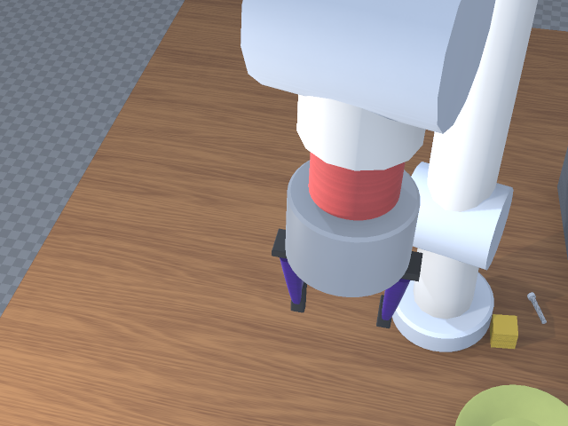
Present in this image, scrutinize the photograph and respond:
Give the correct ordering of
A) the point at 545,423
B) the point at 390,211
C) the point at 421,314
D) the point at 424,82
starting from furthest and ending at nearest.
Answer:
the point at 421,314
the point at 545,423
the point at 390,211
the point at 424,82

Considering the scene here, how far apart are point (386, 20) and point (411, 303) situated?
674mm

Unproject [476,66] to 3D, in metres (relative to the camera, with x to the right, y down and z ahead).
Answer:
(0.099, -0.075, 0.442)

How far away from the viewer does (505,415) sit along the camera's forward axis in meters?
0.940

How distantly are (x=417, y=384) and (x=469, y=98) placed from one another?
1.160 feet

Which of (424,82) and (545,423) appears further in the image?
(545,423)

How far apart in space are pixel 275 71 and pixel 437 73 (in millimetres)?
83

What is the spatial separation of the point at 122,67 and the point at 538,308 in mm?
1739

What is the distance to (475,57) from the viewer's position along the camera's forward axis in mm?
433

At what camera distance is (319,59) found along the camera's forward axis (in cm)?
39.6

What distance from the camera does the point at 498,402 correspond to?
943 mm

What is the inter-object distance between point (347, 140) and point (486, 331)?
0.648m

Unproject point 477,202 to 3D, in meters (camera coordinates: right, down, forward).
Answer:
(0.195, -0.010, 0.866)

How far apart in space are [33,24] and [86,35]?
19.0 cm

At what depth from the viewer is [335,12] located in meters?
0.384

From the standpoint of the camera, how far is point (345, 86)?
402 millimetres

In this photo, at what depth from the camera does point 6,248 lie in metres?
2.037

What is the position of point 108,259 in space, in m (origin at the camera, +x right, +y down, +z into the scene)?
(-0.230, 0.061, 1.127)

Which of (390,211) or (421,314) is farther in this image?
(421,314)

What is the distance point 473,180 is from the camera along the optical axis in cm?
84.7

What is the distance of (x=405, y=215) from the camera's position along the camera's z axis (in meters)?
0.493

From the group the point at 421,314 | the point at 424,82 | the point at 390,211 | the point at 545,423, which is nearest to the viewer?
the point at 424,82

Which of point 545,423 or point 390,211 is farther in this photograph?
point 545,423
